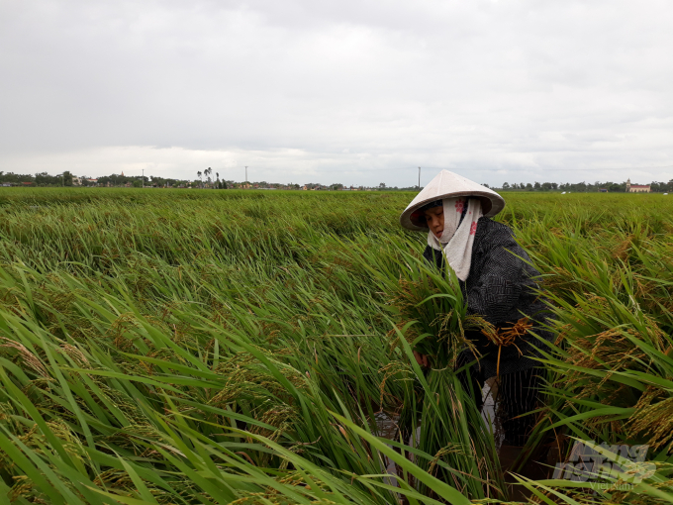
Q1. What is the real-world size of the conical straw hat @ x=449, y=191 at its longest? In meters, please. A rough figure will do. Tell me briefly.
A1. Estimated 0.4 meters.

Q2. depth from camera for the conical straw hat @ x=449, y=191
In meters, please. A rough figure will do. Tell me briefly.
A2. 1.8 meters.

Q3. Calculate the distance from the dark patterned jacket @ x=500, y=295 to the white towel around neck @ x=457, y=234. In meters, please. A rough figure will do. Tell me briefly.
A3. 0.3 meters

